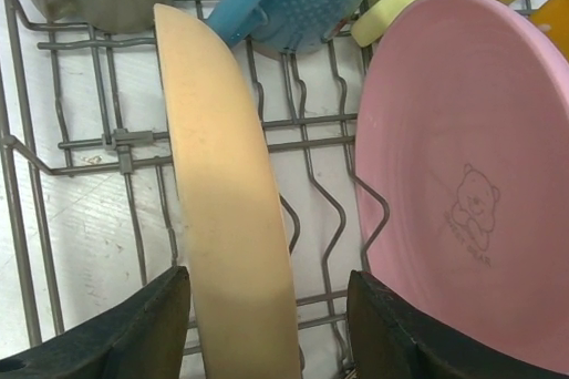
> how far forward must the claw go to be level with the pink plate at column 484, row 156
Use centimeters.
About 6.7 cm.
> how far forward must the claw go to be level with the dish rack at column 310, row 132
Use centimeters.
About 17.1 cm.
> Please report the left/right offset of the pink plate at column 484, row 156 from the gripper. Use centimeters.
Around 9.1 cm to the right.
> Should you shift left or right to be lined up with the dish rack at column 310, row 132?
It's right for the dish rack at column 310, row 132.
